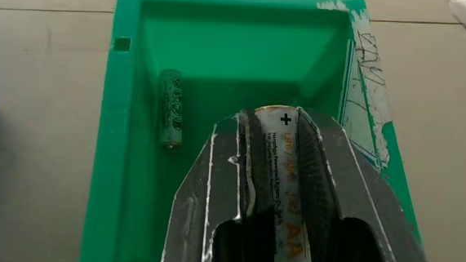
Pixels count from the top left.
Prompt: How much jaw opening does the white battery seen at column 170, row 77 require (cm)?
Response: roughly 1.0 centimeters

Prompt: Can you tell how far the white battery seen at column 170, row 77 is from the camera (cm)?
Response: Roughly 17.0 centimeters.

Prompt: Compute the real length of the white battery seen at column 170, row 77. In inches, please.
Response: Around 1.6 inches long.

